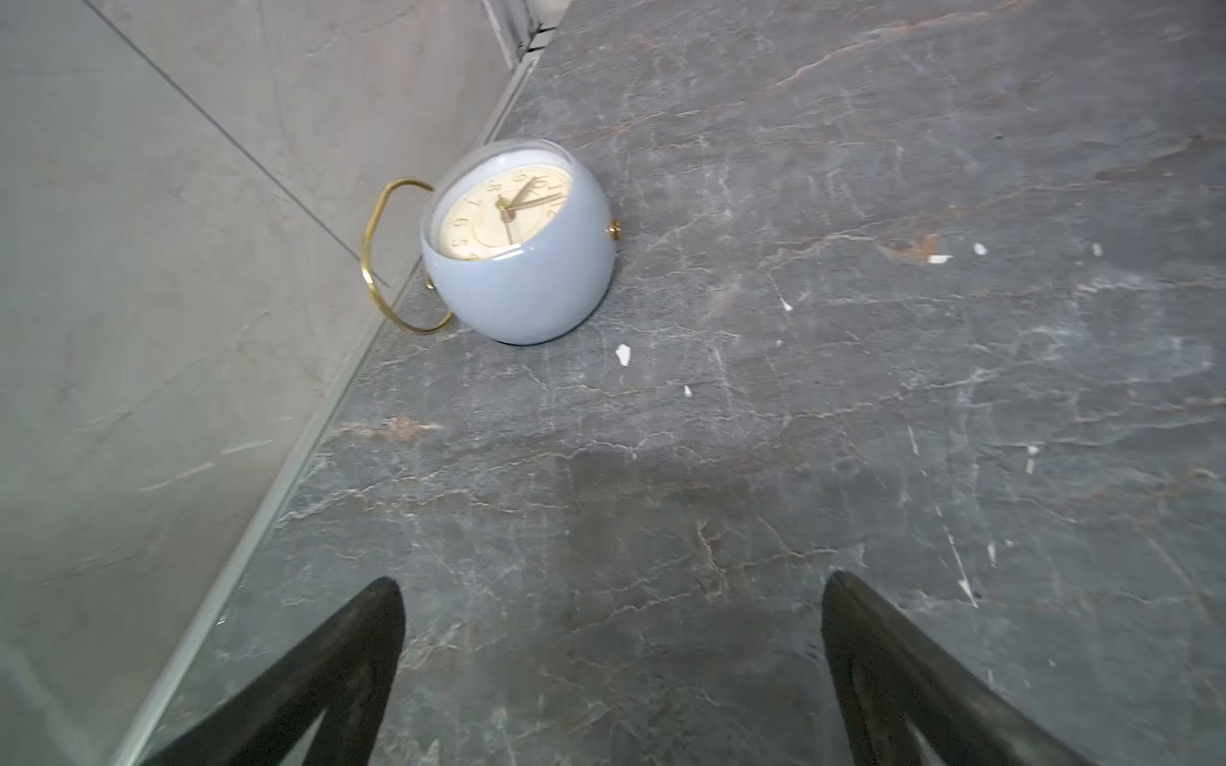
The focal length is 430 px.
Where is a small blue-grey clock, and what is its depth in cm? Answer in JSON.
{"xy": [524, 244], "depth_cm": 16.5}
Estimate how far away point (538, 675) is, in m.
0.143
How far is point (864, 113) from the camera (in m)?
0.215
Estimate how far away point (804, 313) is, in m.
0.174
